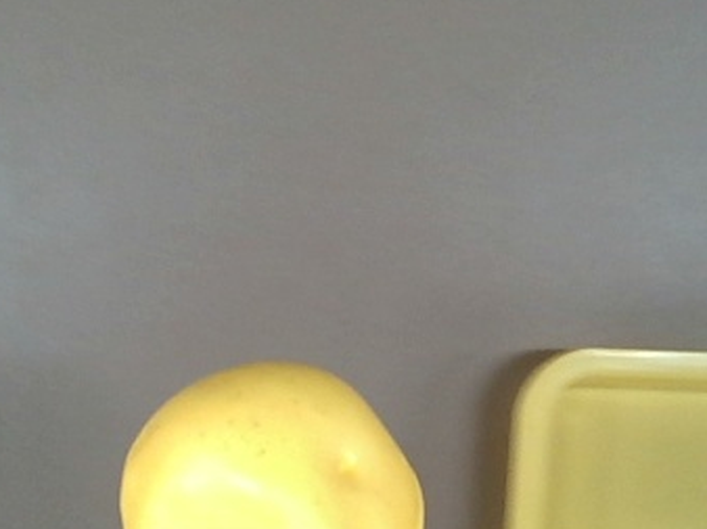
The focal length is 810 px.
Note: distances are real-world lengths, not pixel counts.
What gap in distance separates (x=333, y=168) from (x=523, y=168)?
0.097 metres

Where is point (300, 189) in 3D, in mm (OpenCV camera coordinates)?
(-28, -38, 423)

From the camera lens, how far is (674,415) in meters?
0.427

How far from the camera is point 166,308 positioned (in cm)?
41.9

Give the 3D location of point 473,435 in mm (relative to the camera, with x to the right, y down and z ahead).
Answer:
(63, 91, 423)

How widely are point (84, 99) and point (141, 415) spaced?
165 millimetres

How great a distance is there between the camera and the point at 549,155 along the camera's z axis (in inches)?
16.83

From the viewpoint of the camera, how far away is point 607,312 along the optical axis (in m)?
0.427

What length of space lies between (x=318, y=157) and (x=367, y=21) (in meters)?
0.072

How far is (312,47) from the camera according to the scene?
424 mm

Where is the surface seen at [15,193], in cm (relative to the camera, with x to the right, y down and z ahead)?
(-17.5, -3.7, 41.8)

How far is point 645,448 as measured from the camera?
1.396 feet

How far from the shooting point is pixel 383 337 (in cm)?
42.3

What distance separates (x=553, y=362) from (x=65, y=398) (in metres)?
0.252

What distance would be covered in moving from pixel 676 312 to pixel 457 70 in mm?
169

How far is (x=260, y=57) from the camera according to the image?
1.389 ft

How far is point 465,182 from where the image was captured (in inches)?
16.77

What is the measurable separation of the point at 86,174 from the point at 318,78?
0.422 ft
